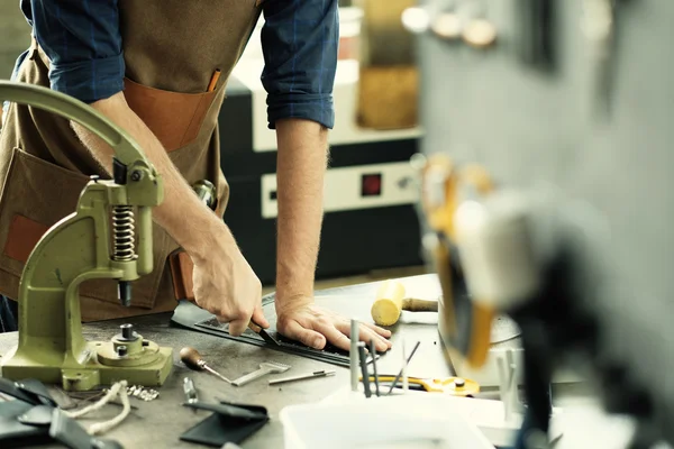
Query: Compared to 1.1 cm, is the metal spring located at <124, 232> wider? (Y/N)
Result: Y
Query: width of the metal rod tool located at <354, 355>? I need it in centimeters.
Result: 1.0 cm
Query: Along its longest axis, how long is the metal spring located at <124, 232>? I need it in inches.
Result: 2.8 in
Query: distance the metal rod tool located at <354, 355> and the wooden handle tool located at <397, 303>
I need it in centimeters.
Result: 32.4 cm
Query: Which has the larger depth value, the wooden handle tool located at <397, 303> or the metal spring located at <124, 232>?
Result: the wooden handle tool
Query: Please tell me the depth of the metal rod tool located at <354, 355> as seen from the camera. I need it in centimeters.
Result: 168.2 cm
